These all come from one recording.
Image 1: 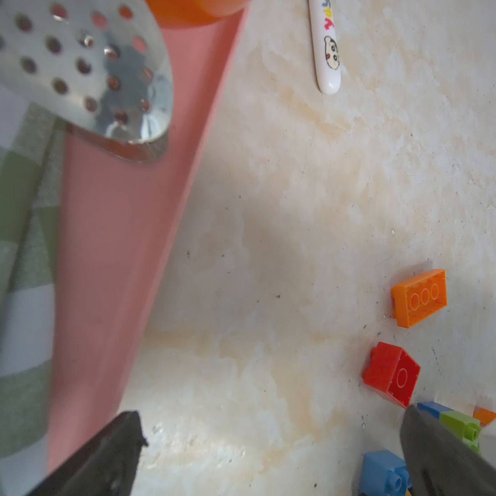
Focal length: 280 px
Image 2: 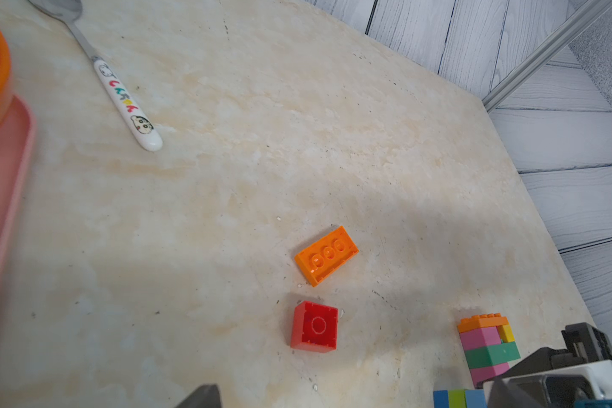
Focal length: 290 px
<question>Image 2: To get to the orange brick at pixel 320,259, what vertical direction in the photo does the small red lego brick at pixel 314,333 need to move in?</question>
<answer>up</answer>
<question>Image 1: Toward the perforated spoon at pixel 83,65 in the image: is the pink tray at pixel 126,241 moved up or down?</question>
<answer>up</answer>
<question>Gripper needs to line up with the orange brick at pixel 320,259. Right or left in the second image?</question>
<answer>left</answer>
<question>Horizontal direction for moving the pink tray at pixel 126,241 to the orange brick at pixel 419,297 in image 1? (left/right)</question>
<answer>right</answer>
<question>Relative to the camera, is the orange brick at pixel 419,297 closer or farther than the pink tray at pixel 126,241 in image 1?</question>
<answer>farther</answer>
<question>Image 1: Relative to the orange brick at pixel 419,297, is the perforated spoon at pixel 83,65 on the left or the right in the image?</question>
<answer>left</answer>
